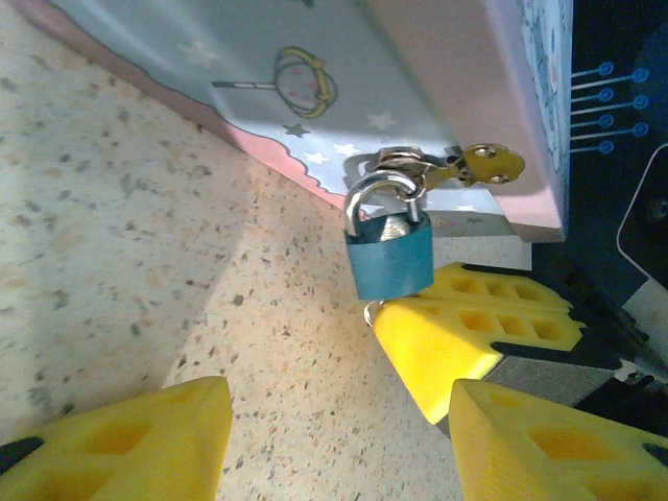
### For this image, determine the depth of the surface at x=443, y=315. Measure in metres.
0.13m

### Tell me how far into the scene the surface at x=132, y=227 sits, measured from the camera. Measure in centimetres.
9cm

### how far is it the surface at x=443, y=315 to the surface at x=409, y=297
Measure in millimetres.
12mm

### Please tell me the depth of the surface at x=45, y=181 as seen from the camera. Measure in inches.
3in

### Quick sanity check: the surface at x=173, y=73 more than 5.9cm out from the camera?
Yes

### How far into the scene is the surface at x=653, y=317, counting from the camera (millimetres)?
142mm

